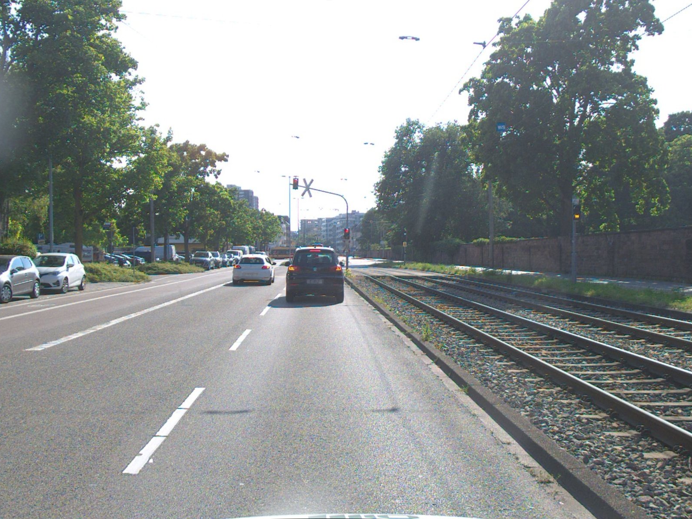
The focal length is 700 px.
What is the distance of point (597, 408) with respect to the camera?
7049mm

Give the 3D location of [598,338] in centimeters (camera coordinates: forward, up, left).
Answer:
(1266, -135, -453)

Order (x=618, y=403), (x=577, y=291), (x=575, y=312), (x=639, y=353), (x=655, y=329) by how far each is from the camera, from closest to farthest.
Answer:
1. (x=618, y=403)
2. (x=639, y=353)
3. (x=655, y=329)
4. (x=575, y=312)
5. (x=577, y=291)

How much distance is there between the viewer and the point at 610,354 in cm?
1067

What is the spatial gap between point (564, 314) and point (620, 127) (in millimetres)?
22267

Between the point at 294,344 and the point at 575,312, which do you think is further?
the point at 575,312

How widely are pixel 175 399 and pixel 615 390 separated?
16.2 ft

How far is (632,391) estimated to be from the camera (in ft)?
26.5

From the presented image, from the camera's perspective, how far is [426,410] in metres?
6.74

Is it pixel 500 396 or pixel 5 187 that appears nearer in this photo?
pixel 500 396

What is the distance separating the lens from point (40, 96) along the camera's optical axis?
91.5ft

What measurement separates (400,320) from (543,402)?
7.93 m

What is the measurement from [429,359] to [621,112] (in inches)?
1169

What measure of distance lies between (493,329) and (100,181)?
2698 cm

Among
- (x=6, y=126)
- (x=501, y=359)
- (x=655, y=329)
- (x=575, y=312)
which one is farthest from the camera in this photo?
(x=6, y=126)

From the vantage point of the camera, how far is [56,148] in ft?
96.7

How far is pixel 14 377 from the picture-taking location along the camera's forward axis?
26.6 feet

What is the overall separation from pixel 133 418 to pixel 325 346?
198 inches

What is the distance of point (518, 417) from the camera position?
20.6 feet

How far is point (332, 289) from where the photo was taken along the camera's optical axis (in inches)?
831

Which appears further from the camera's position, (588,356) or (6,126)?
(6,126)

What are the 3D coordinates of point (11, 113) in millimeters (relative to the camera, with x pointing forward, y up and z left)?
(26663, 5385, 12949)

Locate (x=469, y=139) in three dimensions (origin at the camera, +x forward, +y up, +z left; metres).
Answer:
(42.38, 6.91, -7.43)
